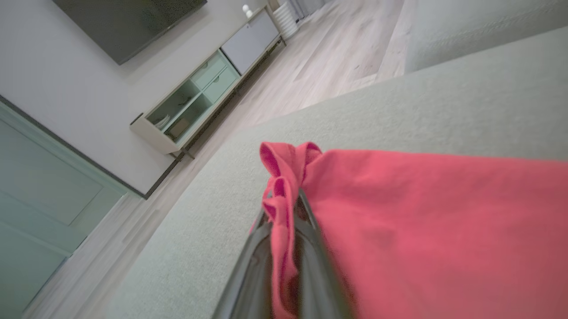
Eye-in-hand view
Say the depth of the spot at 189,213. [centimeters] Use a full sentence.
The camera sees the spot at 189,213 at a depth of 37.5 centimeters.
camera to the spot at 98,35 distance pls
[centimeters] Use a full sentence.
In camera coordinates, the spot at 98,35 has a depth of 158.7 centimeters.
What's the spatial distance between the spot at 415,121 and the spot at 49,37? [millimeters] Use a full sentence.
Between the spot at 415,121 and the spot at 49,37, the distance is 2401 millimeters.
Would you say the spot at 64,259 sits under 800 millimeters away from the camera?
no
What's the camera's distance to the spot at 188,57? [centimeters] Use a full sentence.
Along the camera's viewing axis, the spot at 188,57 is 218.0 centimeters out.
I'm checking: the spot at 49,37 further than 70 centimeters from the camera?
yes
